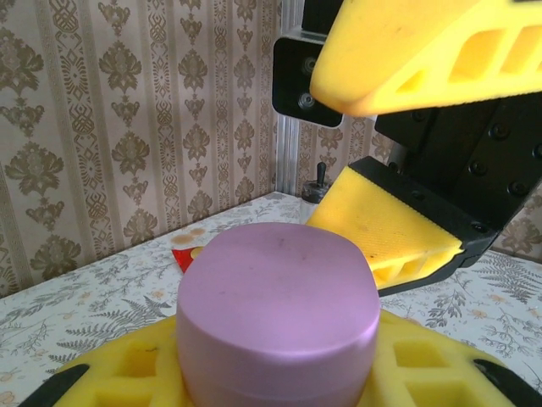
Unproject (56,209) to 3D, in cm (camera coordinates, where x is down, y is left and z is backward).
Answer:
(0.7, 31.8, -47.8)

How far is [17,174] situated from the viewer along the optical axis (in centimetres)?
43.1

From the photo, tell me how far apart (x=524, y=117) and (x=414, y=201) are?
46mm

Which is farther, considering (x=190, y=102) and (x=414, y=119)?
(x=190, y=102)

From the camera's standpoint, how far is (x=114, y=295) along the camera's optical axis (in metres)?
0.448

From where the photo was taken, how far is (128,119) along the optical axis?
1.755 ft

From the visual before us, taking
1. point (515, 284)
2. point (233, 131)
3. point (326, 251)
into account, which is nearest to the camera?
point (326, 251)

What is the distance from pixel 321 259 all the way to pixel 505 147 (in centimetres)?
9.1

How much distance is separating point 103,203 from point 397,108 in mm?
556

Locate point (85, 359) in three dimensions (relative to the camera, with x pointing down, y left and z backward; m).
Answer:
(0.030, 0.037, -0.064)

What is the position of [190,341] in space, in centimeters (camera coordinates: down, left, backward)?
(2.3, 1.4, -5.4)

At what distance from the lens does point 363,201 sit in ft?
0.433

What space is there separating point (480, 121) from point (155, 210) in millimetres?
580

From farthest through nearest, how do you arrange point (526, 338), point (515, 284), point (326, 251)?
point (515, 284)
point (526, 338)
point (326, 251)

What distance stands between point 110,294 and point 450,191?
45.0 cm

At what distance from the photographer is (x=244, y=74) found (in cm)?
71.7

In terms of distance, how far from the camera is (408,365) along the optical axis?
0.068m

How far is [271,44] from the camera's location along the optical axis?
763mm

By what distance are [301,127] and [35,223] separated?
23.97 inches

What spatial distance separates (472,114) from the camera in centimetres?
12.2

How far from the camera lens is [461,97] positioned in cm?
6.9

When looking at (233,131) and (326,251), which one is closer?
(326,251)

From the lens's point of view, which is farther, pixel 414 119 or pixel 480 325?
pixel 480 325
